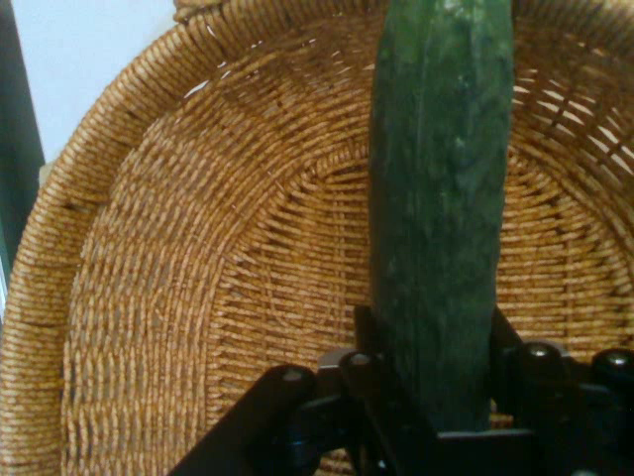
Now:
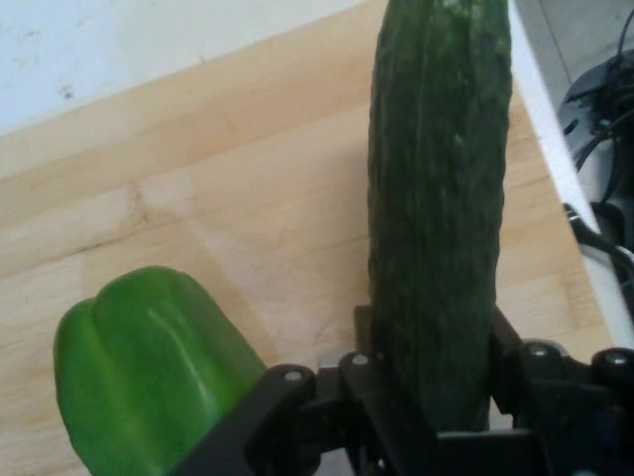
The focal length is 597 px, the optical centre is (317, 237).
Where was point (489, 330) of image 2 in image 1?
on the gripper
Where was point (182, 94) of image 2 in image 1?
out of view
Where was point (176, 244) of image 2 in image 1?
out of view
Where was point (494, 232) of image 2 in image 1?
on the gripper
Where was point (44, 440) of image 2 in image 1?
out of view
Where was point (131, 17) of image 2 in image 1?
out of view
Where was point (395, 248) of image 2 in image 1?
moved
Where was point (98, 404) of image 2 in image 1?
out of view
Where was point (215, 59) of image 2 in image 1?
out of view
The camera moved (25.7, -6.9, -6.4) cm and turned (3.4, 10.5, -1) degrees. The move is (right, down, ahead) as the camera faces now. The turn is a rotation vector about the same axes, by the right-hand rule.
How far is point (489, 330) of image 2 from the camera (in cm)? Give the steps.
Match in image 1: it moves with the camera, so can't triangulate
Depth ≈ 15.4 cm
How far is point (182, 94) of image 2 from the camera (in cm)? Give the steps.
Match in image 1: out of view, so can't triangulate
Depth ≈ 28.9 cm
